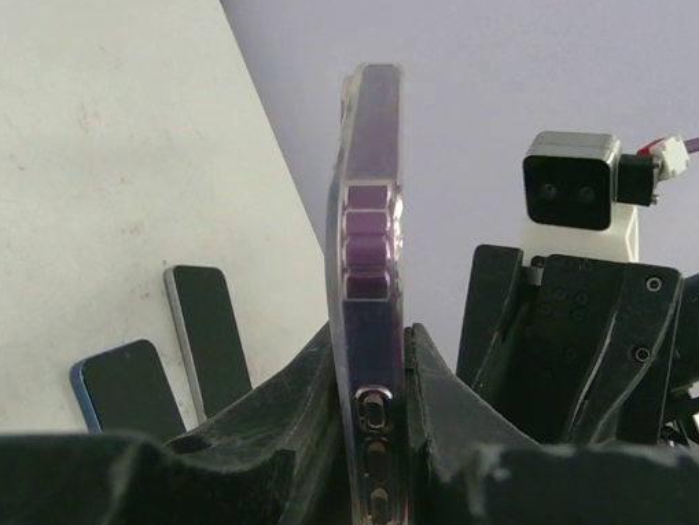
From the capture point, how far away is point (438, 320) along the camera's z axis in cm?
81.6

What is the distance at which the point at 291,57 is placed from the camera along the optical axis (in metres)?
0.820

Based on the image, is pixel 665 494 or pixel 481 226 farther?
pixel 481 226

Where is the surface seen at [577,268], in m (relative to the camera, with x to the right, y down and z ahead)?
(0.105, 0.003, 0.265)

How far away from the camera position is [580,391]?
0.245m

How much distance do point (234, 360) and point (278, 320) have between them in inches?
4.41

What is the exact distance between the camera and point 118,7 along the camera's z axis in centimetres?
58.1

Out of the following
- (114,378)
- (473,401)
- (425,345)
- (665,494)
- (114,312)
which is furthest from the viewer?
(114,312)

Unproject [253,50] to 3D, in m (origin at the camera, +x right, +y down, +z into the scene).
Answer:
(-0.131, -0.293, 0.835)

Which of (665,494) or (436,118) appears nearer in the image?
(665,494)

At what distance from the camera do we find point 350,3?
2.573 ft

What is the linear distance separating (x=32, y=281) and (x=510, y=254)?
0.298 metres

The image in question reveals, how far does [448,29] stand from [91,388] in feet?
1.959

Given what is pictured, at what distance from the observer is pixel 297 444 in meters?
0.075

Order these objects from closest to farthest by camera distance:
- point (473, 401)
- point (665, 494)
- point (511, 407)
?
point (665, 494), point (473, 401), point (511, 407)

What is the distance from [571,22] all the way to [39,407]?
2.239ft

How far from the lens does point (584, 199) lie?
0.893 feet

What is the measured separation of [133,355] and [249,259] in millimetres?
219

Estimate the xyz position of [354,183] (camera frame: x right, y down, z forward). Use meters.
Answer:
(0.001, -0.011, 0.087)

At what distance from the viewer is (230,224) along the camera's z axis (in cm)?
61.9

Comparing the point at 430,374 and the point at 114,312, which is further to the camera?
the point at 114,312

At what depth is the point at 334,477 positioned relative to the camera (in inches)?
3.54

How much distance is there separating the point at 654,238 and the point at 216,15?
62.1 centimetres
